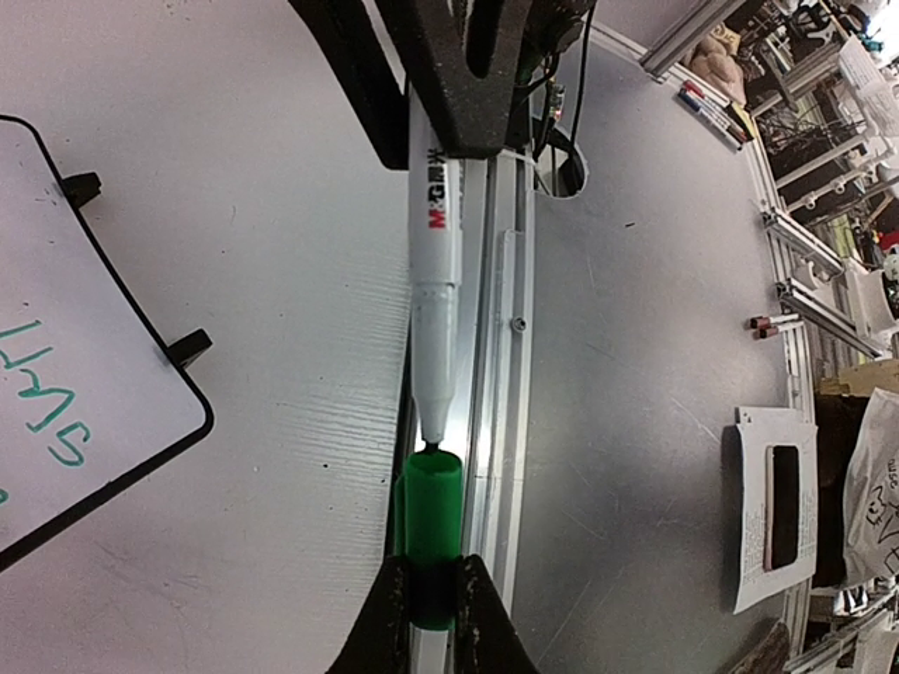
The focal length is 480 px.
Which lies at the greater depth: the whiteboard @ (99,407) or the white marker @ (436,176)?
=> the whiteboard
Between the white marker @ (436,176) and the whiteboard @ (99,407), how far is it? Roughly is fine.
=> about 22 centimetres
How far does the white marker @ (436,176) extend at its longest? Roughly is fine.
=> about 6 centimetres
